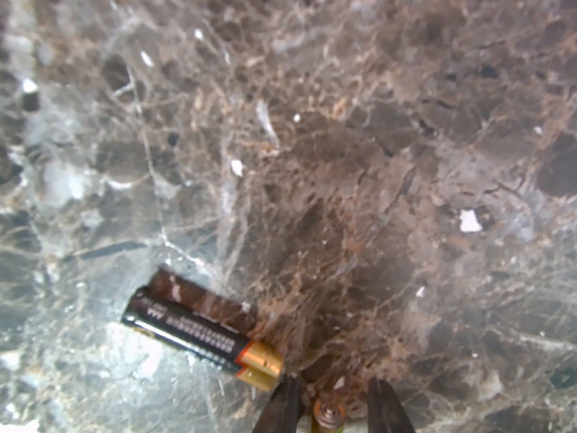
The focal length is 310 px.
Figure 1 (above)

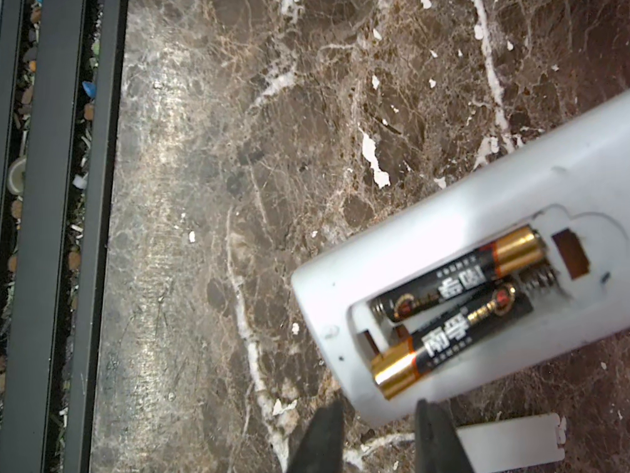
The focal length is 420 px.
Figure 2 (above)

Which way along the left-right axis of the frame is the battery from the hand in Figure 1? Left
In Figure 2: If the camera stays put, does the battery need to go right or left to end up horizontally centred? Left
